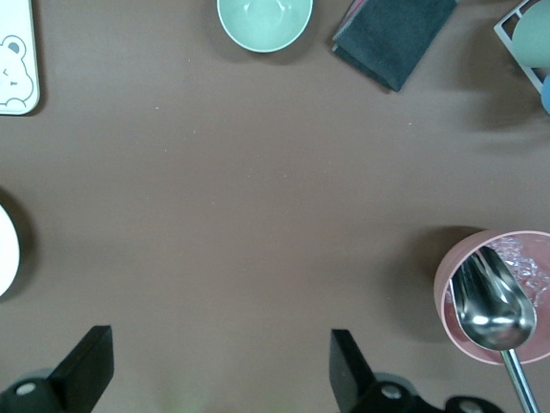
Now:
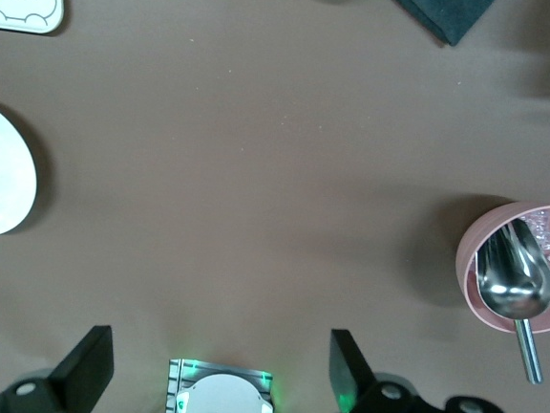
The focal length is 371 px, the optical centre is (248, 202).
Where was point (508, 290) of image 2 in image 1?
[490, 320]
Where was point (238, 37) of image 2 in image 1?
[199, 102]
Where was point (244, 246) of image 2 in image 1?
[225, 297]
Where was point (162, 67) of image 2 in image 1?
[132, 134]
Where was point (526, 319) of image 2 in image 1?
[512, 350]
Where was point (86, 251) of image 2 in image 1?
[71, 315]
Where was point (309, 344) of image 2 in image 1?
[303, 394]
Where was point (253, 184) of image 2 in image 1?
[227, 235]
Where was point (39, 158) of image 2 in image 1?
[22, 227]
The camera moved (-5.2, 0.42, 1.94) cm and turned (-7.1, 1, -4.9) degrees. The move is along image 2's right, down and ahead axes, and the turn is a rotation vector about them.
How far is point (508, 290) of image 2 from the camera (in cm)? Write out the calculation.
In image 1: (490, 320)
Lens distortion: small
Without the rotation = (490, 320) rotated by (7.1, -1, 4.9) degrees = (464, 289)
Disparity in x = 464 - 508 = -44 px
Pixels from centre = 464 - 248 = 216 px
Depth = (focal length * move right - pixels from centre * move ahead) / disparity = (371 * (-5.2) - 216 * 1.94) / (-44) = (-1929.2 - 419.04) / (-44) = -2348.24 / (-44) = 53.4 cm
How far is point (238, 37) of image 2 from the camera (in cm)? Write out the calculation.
In image 1: (199, 102)
Lens distortion: small
Without the rotation = (199, 102) rotated by (7.1, -1, 4.9) degrees = (201, 46)
Disparity in x = 201 - 238 = -37 px
Pixels from centre = 201 - 248 = -47 px
Depth = (focal length * move right - pixels from centre * move ahead) / disparity = (371 * (-5.2) - (-47) * 1.94) / (-37) = (-1929.2 - (-91.18)) / (-37) = -1838.02 / (-37) = 49.7 cm
